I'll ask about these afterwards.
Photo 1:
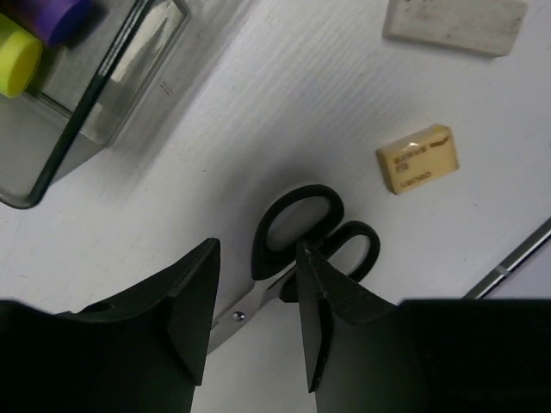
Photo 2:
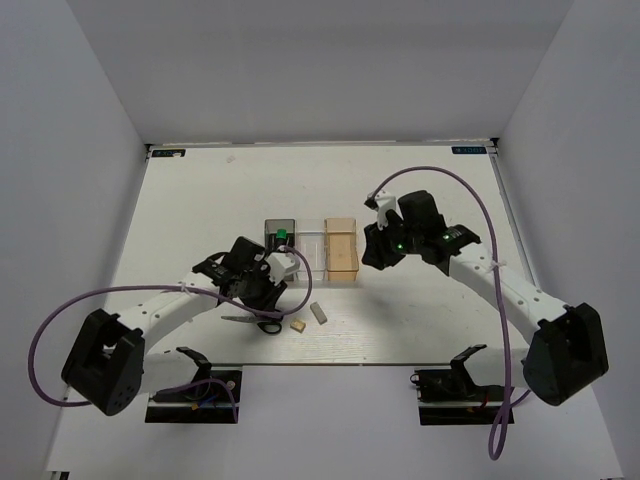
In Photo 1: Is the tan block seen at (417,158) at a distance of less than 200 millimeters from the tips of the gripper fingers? yes
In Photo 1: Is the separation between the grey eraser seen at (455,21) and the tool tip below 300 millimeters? yes
